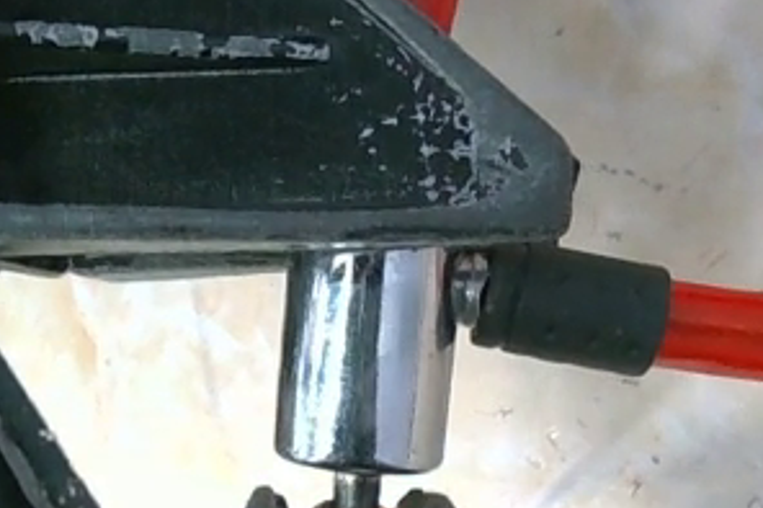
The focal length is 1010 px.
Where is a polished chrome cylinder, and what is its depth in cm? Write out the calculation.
Location: (372, 326)
Edge pixels: (364, 251), (364, 473)
Size in pixels = 473 − 251 = 222 px
True size ≈ 2.9 cm
Distance from the camera = focal length × true size ÷ size in pixels = 1010 × 2.9 ÷ 222 = 13.2 cm
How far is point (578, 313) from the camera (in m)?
0.137
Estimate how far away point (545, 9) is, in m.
0.203
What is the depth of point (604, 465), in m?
0.200
